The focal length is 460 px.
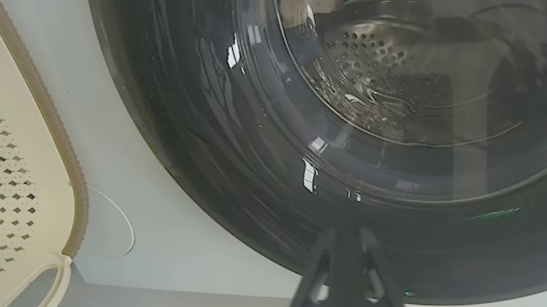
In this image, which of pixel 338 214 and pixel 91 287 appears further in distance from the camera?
pixel 91 287

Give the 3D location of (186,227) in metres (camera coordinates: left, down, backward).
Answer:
(0.088, 0.077, -0.491)

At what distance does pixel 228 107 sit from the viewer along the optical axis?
0.366m

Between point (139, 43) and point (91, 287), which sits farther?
point (91, 287)

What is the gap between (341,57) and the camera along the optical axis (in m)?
0.346

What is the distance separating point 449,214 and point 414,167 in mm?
50

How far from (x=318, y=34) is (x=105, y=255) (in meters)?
0.369

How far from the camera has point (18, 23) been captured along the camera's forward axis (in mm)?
421

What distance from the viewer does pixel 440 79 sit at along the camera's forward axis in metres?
0.327

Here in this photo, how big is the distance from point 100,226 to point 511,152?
426 millimetres

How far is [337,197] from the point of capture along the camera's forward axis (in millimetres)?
383

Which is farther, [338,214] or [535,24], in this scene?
[338,214]

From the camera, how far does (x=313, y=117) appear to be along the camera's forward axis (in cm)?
37.2

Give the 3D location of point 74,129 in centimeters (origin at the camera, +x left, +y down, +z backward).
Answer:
(18.4, -2.2, -46.5)

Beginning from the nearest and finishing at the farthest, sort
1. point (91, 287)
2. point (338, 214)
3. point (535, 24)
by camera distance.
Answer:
point (535, 24) → point (338, 214) → point (91, 287)

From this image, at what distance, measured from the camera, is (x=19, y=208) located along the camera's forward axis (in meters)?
0.456

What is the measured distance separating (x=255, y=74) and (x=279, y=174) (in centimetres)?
8.5

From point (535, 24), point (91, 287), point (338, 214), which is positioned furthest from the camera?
point (91, 287)

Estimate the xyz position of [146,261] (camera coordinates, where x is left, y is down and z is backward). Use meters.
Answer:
(0.139, 0.121, -0.537)

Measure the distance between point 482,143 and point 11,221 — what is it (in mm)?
420

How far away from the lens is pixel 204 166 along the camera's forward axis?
0.375 m

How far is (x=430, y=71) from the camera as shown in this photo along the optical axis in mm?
328

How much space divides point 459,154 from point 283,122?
0.144 m
